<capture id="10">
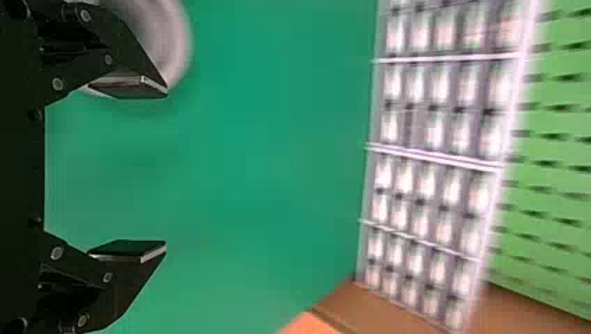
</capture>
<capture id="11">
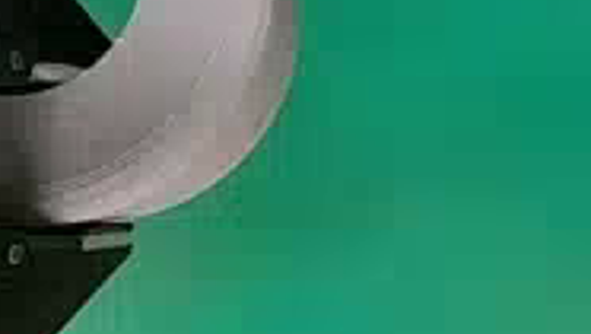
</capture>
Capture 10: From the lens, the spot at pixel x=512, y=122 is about 0.492m away.
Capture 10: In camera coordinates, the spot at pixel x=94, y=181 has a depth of 0.264m.
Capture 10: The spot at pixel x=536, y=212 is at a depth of 0.561m.
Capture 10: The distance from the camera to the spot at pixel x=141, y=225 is 0.300m.
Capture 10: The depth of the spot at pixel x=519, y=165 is 0.566m.
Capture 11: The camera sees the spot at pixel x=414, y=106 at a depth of 0.332m.
